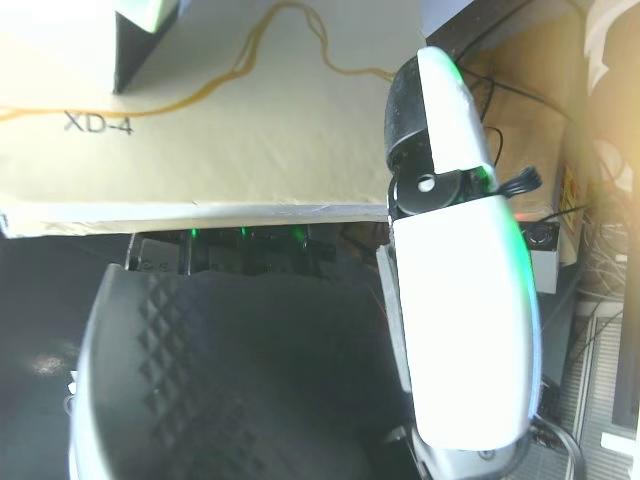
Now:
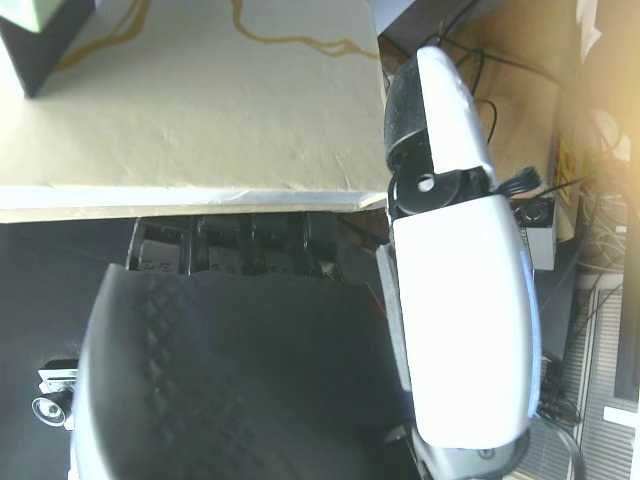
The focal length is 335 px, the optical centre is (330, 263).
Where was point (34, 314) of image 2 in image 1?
[41, 310]
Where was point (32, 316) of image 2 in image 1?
[39, 312]
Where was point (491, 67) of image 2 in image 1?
[500, 95]
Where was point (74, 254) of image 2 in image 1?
[85, 253]
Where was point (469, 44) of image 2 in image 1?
[480, 72]
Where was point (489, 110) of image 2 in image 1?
[496, 136]
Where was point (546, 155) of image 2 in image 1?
[552, 181]
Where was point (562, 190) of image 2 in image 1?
[566, 215]
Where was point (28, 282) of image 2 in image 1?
[38, 278]
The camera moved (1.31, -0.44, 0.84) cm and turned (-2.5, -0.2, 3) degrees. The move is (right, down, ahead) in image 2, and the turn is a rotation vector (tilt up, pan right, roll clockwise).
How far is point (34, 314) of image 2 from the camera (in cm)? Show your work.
Match in image 1: (41, 310)
Lens distortion: too large to triangulate
Depth ≈ 49.5 cm
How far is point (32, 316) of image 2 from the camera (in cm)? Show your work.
Match in image 1: (39, 312)
Lens distortion: too large to triangulate
Depth ≈ 49.4 cm
